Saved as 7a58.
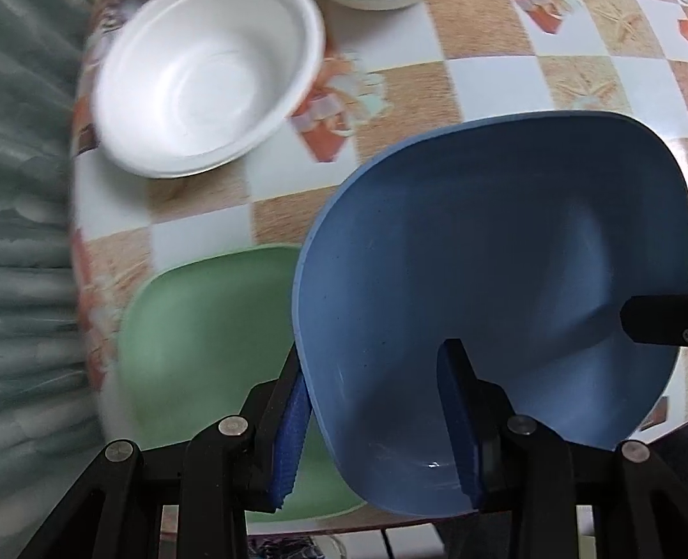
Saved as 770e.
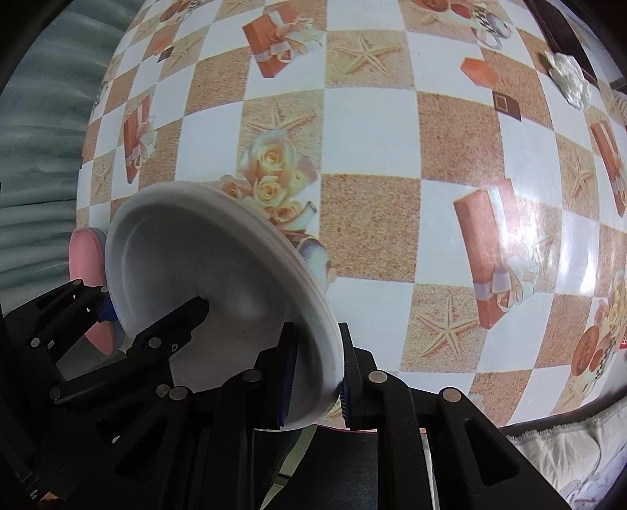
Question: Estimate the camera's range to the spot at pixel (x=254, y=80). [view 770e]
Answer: 14.2 cm

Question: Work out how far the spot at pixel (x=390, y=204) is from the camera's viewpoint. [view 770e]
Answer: 13.9 cm

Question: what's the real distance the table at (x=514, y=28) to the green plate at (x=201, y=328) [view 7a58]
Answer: 29.7 cm

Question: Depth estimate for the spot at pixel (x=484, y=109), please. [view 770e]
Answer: 11.0 cm

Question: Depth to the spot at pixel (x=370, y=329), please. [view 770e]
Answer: 15.6 cm

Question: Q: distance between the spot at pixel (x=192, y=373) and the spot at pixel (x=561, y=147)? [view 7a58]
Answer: 23.8 cm

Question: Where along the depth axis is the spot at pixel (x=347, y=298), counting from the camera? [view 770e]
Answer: 15.6 cm

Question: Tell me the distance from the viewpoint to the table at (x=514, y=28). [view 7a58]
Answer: 22.0 cm

